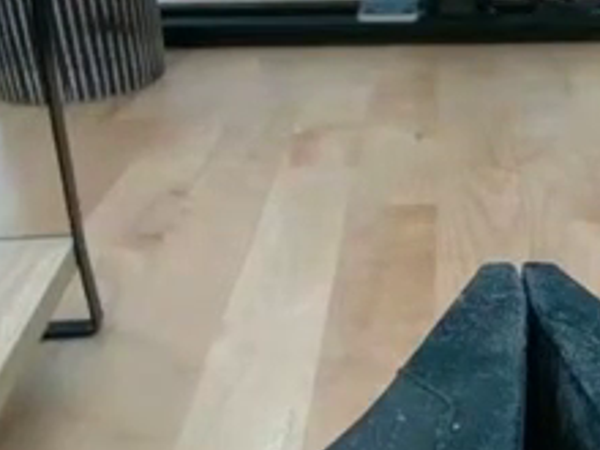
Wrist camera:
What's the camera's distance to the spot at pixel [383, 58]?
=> 27 inches.
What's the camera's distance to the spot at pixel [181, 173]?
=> 21 inches.
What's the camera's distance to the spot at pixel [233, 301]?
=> 16 inches.
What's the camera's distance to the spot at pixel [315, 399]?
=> 14 inches.
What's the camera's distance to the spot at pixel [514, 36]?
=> 28 inches.
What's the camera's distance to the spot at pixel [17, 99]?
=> 26 inches.
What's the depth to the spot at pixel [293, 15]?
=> 30 inches.
